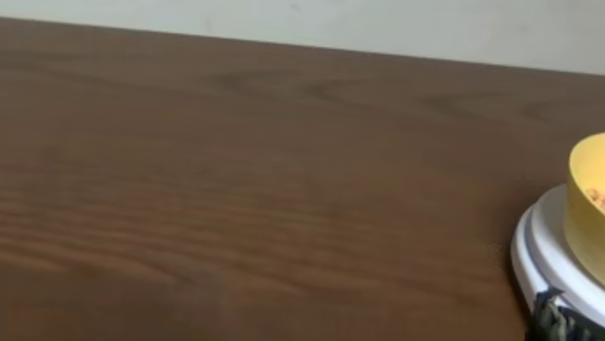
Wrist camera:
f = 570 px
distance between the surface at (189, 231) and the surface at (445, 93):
310 millimetres
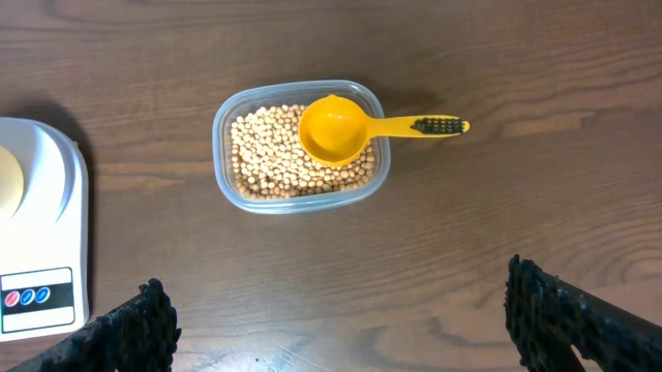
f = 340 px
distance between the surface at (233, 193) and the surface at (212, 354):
168 millimetres
